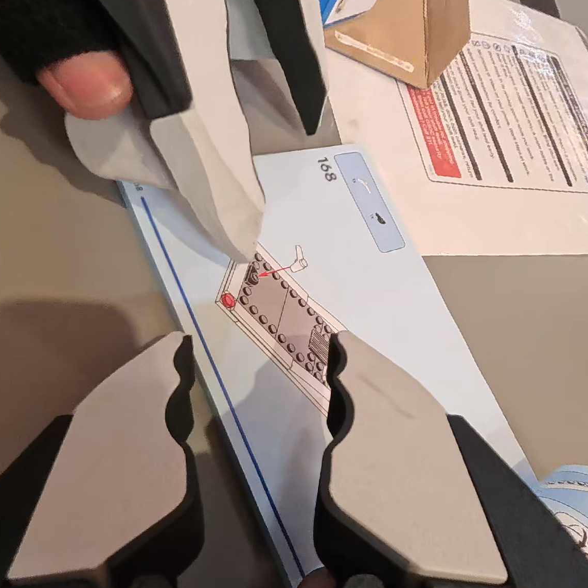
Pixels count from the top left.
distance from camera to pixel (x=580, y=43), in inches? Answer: 16.2
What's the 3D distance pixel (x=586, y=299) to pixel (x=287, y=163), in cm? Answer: 20.0
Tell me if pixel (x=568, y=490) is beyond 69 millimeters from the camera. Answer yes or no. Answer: yes
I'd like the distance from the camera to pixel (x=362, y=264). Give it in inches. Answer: 7.8
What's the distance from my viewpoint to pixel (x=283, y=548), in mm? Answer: 127
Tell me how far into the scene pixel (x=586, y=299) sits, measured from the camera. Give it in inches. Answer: 10.5
